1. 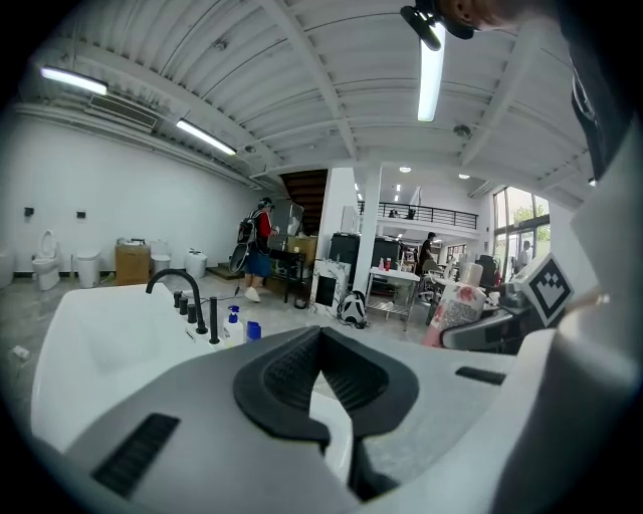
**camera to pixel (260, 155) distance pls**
~2.93 m

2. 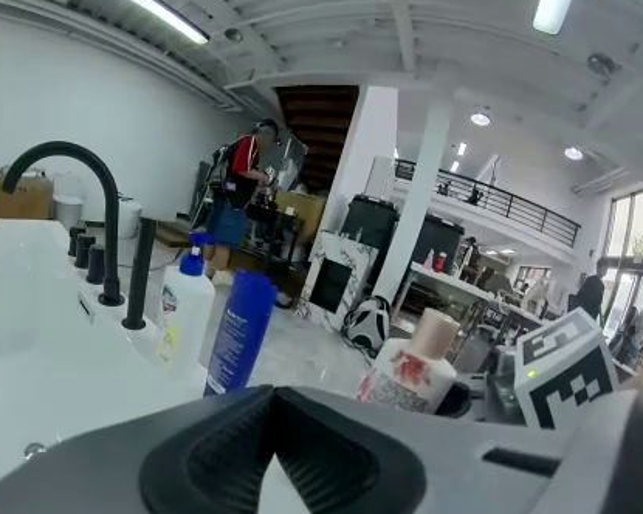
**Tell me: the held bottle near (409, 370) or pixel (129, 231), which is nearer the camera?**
the held bottle near (409, 370)

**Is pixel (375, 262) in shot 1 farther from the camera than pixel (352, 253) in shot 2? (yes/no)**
yes

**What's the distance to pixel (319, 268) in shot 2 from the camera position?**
~2.09 m

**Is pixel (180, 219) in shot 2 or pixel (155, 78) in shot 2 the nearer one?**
pixel (155, 78) in shot 2

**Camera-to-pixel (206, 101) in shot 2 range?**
~3.48 m

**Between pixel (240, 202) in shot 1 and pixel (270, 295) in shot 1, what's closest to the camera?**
pixel (270, 295) in shot 1

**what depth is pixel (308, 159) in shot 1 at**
~2.84 m

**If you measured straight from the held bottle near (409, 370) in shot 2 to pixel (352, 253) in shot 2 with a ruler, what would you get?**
~1.85 m

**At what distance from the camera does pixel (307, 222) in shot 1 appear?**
~5.05 m

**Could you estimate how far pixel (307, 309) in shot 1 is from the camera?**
~2.34 m

